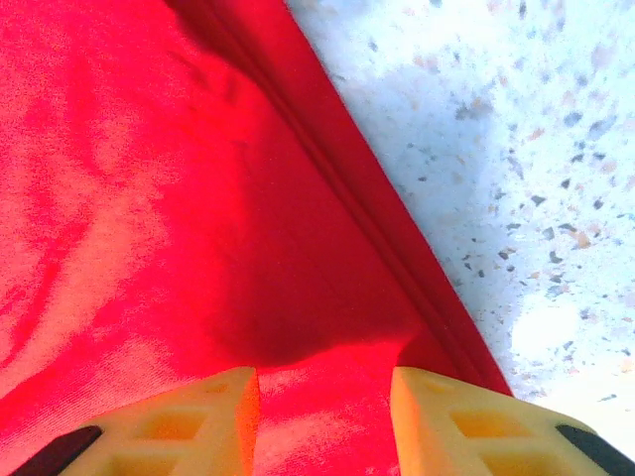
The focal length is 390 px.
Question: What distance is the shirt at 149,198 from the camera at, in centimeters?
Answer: ~9.7 cm.

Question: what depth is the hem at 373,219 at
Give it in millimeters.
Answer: ~88 mm.

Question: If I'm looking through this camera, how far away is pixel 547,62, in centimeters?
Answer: ~7.4 cm.

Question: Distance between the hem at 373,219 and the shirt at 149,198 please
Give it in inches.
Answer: ~2.2 in.

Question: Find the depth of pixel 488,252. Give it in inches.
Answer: ~3.4 in.

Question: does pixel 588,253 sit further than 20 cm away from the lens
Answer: No.

